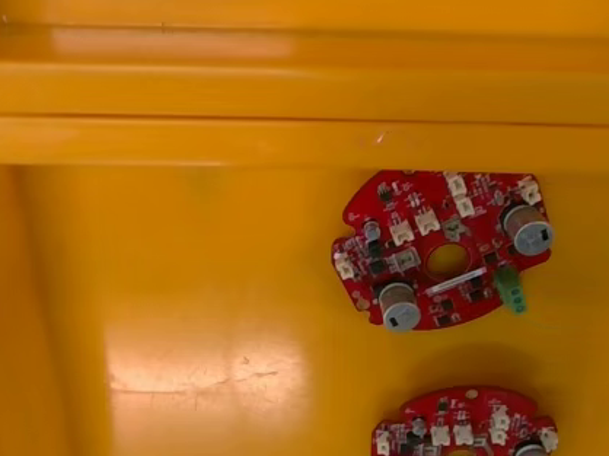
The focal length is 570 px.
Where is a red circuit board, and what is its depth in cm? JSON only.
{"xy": [410, 219], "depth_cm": 23.7}
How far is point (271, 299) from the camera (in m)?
0.264
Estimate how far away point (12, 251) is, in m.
0.242
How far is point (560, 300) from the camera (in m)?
0.265
